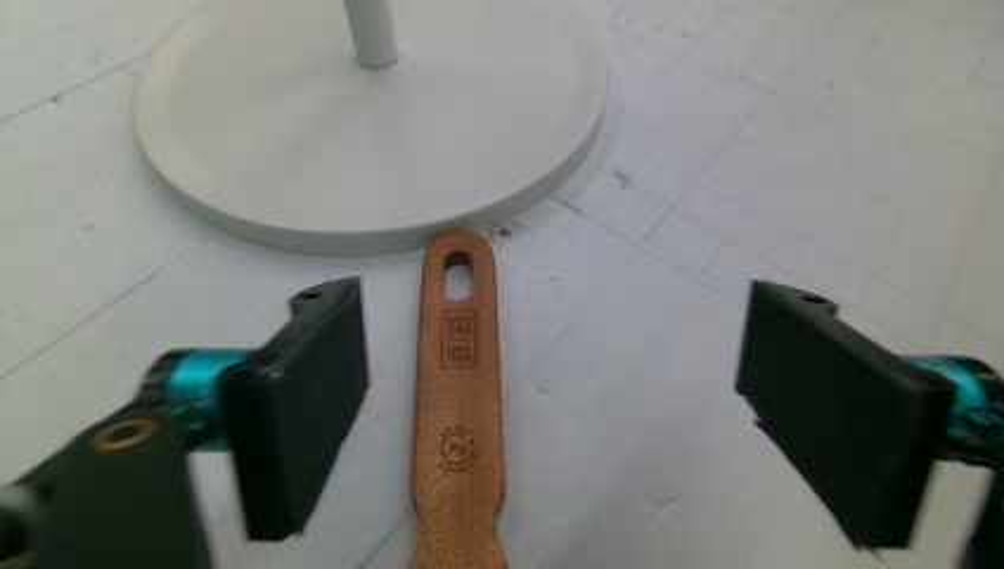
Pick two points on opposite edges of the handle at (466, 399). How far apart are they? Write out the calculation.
True size: about 2.4 cm
Edge pixels: (415, 399), (500, 399)
Size in pixels = 500 - 415 = 85 px
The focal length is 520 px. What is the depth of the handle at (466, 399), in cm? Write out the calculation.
Depth = focal length * true size / size in pixels = 520 * 2.4 / 85 = 14.7 cm
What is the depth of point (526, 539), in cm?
13.4
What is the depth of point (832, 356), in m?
0.08
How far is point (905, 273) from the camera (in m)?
0.18
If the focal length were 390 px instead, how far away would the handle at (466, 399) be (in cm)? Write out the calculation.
Depth = focal length * true size / size in pixels = 390 * 2.4 / 85 = 11.0 cm
